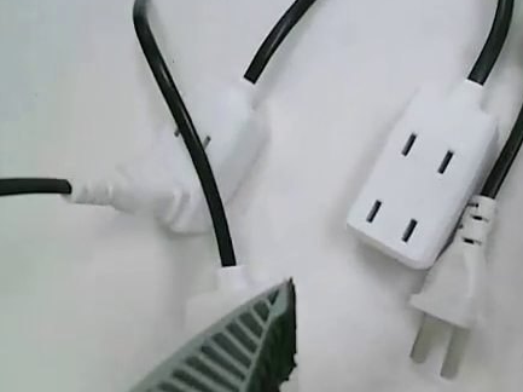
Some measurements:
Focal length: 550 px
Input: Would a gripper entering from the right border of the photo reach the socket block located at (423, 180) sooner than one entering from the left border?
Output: Yes.
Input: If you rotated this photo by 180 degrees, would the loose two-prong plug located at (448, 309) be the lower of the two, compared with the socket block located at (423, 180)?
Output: No.
